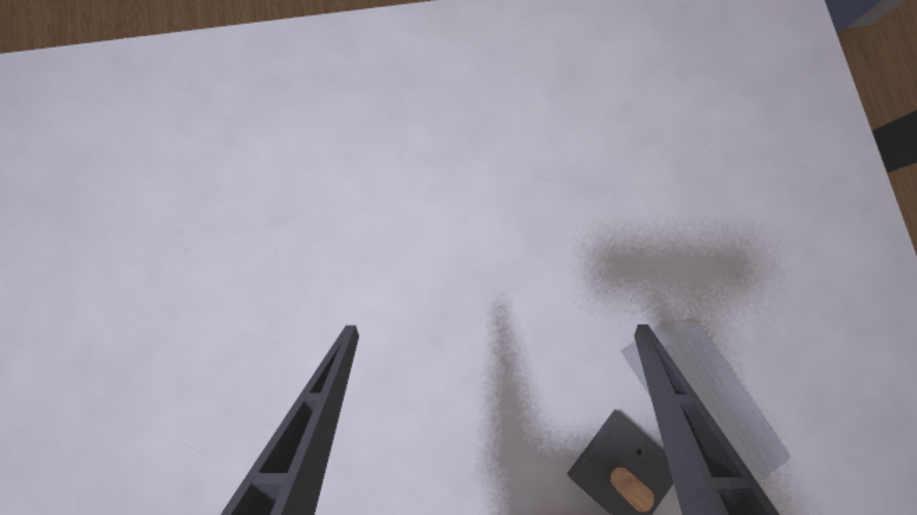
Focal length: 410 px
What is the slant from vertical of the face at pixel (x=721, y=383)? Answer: about 90°
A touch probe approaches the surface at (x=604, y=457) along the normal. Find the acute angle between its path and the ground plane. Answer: about 90°
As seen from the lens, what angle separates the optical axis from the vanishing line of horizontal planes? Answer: about 81°
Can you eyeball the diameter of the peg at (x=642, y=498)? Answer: about 0.6 in
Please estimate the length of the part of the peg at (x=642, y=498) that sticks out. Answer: about 1.4 in
